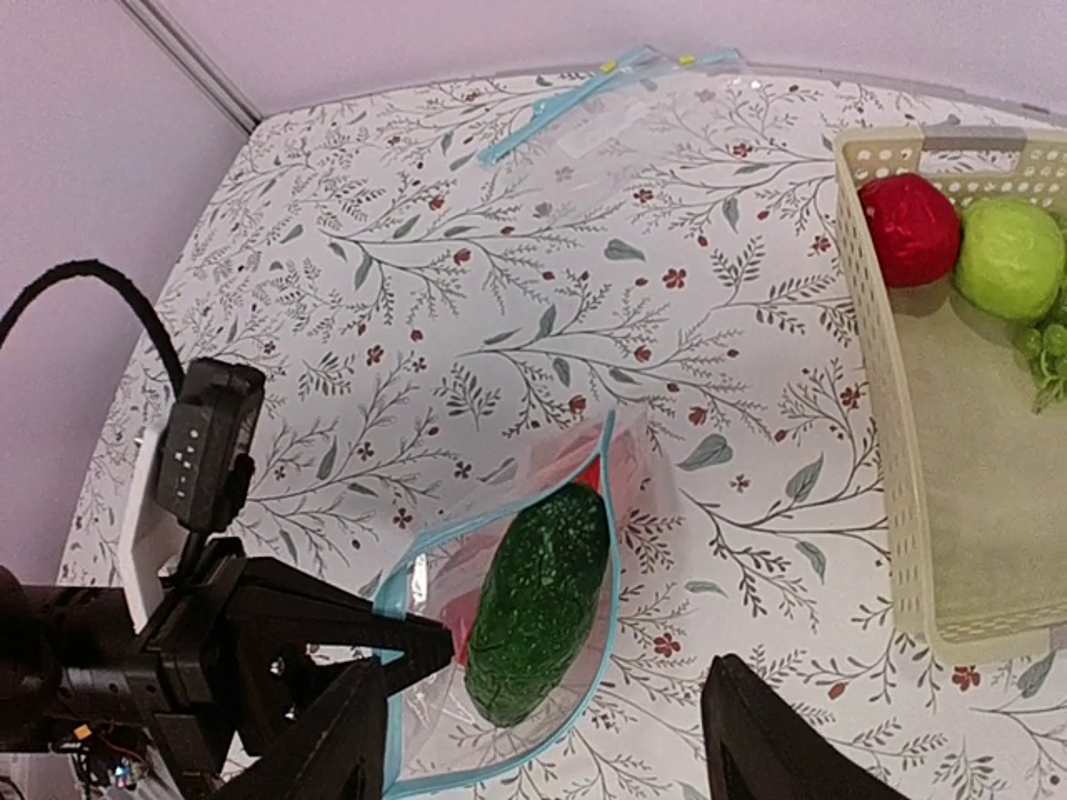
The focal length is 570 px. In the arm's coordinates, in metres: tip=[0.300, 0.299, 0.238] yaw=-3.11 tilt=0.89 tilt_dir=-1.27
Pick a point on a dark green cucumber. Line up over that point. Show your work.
Dark green cucumber: pixel (551, 562)
Going straight down, the gripper lands at: (673, 641)
Offset right in the image: about -0.022 m
Offset up in the image: about 0.033 m
Image right, in the arm's axes = (cos(yaw), sin(yaw)) = (cos(-3.11), sin(-3.11)) = (-1.000, -0.032)
Image up, in the arm's axes = (-sin(yaw), cos(yaw)) = (0.032, -1.000)
Move = offset right * image right + offset up * image up = -0.022 * (-1.000, -0.032) + 0.033 * (0.032, -1.000) = (0.023, -0.032) m
Goal = tip + move = (0.300, 0.299) + (0.023, -0.032) = (0.323, 0.267) m
Distance to move = sqrt(0.023^2 + (-0.032)^2) = 0.039 m
Lined up before moving (within 0.02 m)? 0.039 >= 0.02, so no
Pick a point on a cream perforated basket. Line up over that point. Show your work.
Cream perforated basket: pixel (972, 465)
Going straight down, the gripper lands at: (673, 641)
Offset right in the image: about 0.192 m
Offset up in the image: about 0.074 m
Image right, in the arm's axes = (cos(yaw), sin(yaw)) = (cos(-3.11), sin(-3.11)) = (-1.000, -0.032)
Image up, in the arm's axes = (-sin(yaw), cos(yaw)) = (0.032, -1.000)
Move = offset right * image right + offset up * image up = 0.192 * (-1.000, -0.032) + 0.074 * (0.032, -1.000) = (-0.190, -0.080) m
Goal = tip + move = (0.300, 0.299) + (-0.190, -0.080) = (0.110, 0.219) m
Distance to move = sqrt((-0.190)^2 + (-0.080)^2) = 0.206 m
Lined up before moving (within 0.02 m)? 0.206 >= 0.02, so no
